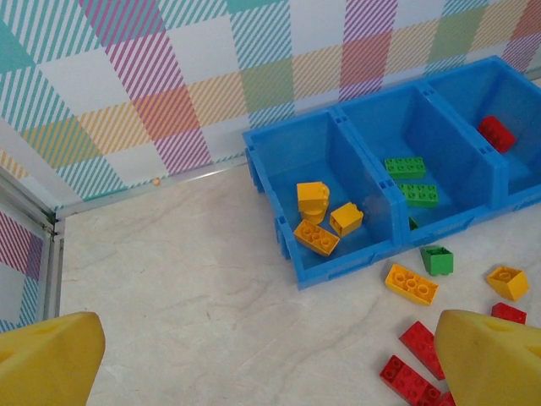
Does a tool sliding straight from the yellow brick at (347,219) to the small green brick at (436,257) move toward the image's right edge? Yes.
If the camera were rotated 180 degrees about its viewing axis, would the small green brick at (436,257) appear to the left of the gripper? Yes.
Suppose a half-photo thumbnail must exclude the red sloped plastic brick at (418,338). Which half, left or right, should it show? Left.
